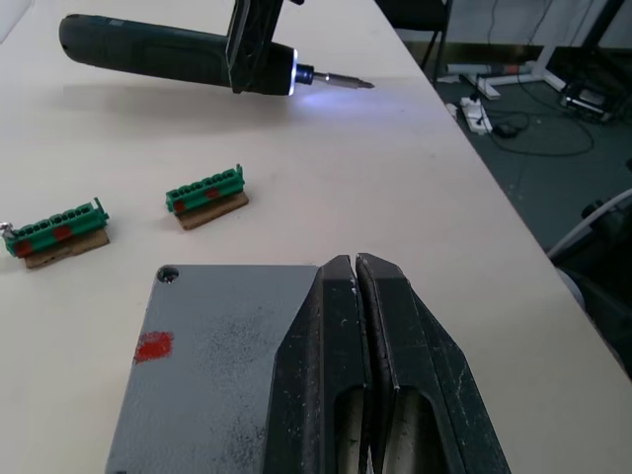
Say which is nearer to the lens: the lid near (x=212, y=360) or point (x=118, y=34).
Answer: lid near (x=212, y=360)
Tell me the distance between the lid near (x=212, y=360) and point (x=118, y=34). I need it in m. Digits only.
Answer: 0.261
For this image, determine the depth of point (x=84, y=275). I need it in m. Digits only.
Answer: 0.200
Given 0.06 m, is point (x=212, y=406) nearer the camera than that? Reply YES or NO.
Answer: NO
